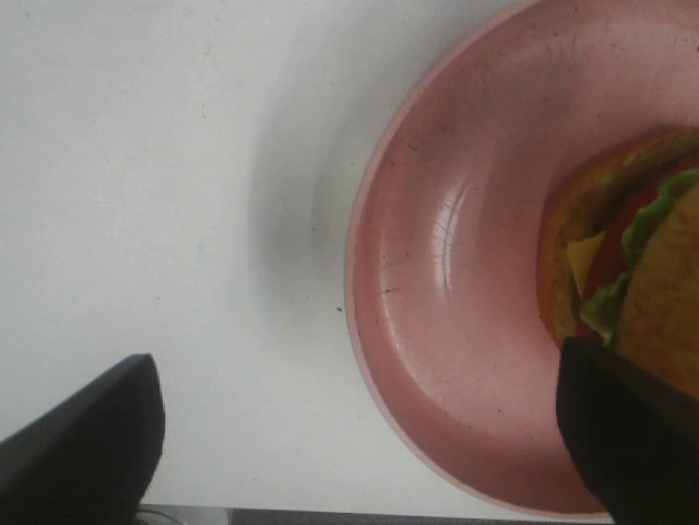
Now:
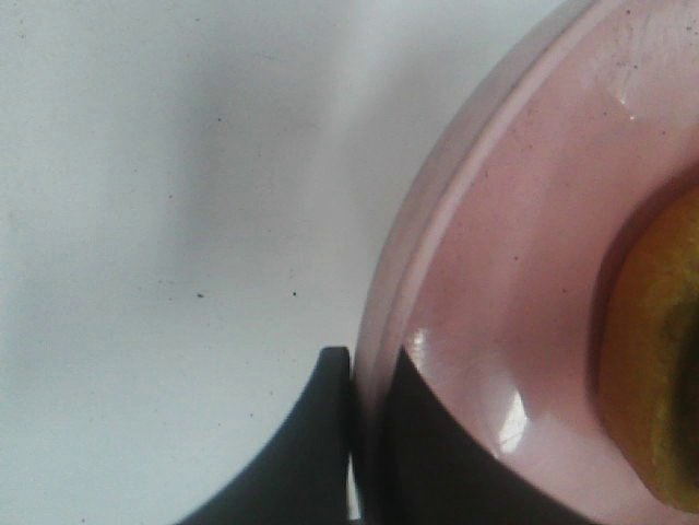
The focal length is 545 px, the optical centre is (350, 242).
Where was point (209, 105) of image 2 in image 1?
[349, 170]
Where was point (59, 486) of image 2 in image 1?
[242, 462]
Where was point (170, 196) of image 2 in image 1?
[319, 245]
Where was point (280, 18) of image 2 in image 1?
[409, 90]
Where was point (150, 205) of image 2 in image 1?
[304, 252]
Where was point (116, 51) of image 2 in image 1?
[277, 137]
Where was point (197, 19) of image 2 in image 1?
[338, 103]
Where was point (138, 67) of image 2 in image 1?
[293, 147]
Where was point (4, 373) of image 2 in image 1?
[205, 374]
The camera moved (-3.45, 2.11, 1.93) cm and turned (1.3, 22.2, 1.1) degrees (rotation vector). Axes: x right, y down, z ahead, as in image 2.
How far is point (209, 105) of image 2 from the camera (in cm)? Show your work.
In image 1: (349, 170)
Lens distortion: small
With the camera's turn undone = (349, 170) rotated by (-1.3, -22.2, -1.1) degrees = (125, 180)
Parallax in x = 125 - 209 = -84 px
Pixels from centre = 125 - 350 = -225 px
Depth = (focal length × move right - pixels from centre × move ahead) / parallax = (545 × (-3.45) - (-225) × 1.93) / (-84) = (-1880.25 - (-434.25)) / (-84) = -1446 / (-84) = 17.2 cm
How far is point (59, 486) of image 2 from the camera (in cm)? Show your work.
In image 1: (242, 462)
Lens distortion: small
With the camera's turn undone = (242, 462) rotated by (-1.3, -22.2, -1.1) degrees = (-7, 521)
Parallax in x = -7 - 59 = -66 px
Pixels from centre = -7 - 350 = -357 px
Depth = (focal length × move right - pixels from centre × move ahead) / parallax = (545 × (-3.45) - (-357) × 1.93) / (-66) = (-1880.25 - (-689.01)) / (-66) = -1191.24 / (-66) = 18.0 cm
